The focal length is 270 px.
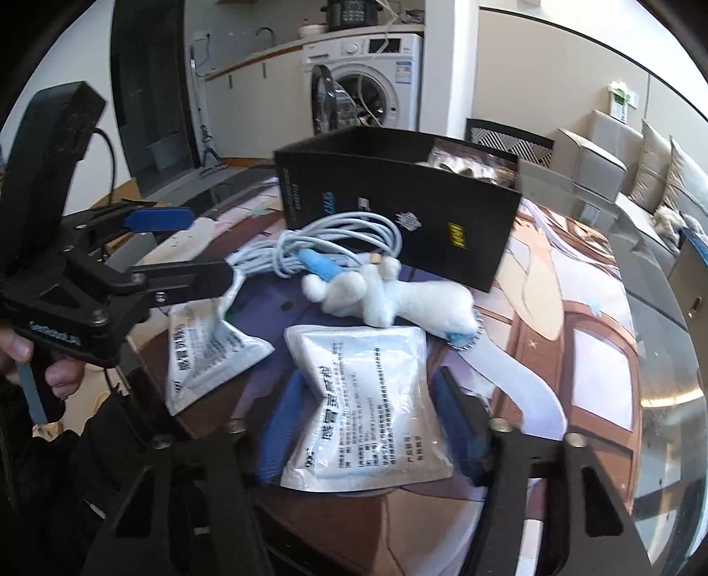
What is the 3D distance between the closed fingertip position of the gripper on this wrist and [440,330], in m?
0.045

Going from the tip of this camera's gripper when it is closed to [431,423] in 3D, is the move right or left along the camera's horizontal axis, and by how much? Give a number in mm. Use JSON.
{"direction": "right", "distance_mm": 27}

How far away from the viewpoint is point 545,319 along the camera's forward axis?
0.155 meters

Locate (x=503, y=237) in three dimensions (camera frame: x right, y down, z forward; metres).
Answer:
(0.079, -0.040, 0.140)

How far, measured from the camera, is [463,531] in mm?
77

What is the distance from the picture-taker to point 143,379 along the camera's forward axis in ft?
0.399

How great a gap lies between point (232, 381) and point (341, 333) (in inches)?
2.57

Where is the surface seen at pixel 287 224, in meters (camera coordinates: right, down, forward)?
(-0.070, -0.072, 0.224)

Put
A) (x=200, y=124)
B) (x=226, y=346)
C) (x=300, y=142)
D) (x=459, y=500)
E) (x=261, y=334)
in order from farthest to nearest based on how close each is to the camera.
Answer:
(x=200, y=124), (x=300, y=142), (x=261, y=334), (x=226, y=346), (x=459, y=500)

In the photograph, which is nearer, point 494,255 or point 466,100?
point 494,255

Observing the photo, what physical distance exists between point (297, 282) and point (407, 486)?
0.141m

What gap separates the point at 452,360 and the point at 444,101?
1176mm

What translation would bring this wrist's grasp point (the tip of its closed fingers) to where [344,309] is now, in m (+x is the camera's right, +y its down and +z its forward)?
(-0.013, -0.035, 0.013)

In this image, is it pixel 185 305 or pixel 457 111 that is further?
pixel 457 111

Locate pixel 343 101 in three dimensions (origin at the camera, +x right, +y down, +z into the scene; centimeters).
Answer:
(-9.6, -79.8, 83.4)

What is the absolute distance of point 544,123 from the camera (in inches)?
39.72

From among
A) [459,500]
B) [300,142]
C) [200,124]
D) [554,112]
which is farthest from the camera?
[200,124]

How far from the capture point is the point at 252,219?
0.248 m

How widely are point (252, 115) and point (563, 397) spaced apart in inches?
82.43

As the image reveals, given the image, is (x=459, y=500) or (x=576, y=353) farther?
(x=576, y=353)

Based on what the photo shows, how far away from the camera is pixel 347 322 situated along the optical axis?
0.155 metres

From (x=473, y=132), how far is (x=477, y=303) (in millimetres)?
1594

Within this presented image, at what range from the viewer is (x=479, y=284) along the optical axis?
170 mm

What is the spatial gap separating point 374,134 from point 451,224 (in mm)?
162

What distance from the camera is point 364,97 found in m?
0.973

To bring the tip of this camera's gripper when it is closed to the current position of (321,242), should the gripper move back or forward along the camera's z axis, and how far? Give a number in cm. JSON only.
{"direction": "forward", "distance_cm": 2.1}

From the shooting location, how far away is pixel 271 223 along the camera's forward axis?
239 mm
